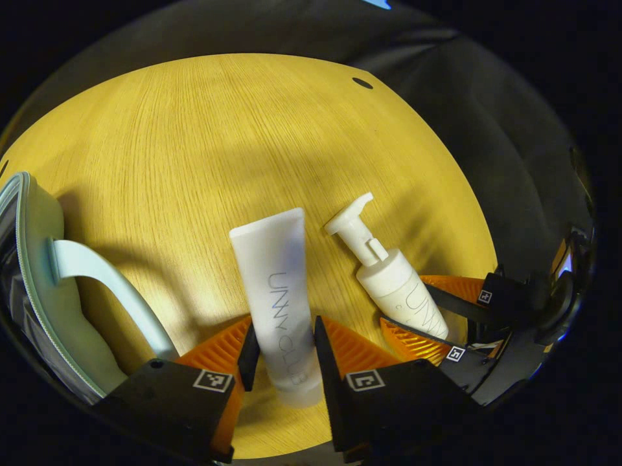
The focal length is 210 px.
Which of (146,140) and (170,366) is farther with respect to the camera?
(146,140)

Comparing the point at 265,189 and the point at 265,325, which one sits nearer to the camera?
the point at 265,325

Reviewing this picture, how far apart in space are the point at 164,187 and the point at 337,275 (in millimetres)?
168

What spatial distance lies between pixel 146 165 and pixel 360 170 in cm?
21.7

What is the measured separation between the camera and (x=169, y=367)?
5.4 cm

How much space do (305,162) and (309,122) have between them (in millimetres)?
73

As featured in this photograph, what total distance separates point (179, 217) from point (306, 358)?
143mm

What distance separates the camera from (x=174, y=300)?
0.12 meters

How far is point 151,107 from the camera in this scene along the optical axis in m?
0.14

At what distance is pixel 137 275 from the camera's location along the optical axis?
0.355ft

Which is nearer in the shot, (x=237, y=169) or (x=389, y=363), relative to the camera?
(x=389, y=363)

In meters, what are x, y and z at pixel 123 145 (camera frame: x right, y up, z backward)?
(-0.175, 0.100, -0.119)

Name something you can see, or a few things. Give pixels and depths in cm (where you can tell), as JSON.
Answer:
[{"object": "bottle", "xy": [400, 285]}, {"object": "yellow wooden table", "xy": [208, 142], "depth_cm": 15.8}, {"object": "mint-green suitcase", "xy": [59, 304]}, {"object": "white squeeze tube", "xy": [276, 291], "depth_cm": 9.5}]

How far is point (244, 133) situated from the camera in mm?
176

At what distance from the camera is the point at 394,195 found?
232mm

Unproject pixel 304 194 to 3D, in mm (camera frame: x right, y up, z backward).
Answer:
(-5, 39, -182)

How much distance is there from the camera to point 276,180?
0.17 m

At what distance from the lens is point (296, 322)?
0.10 m
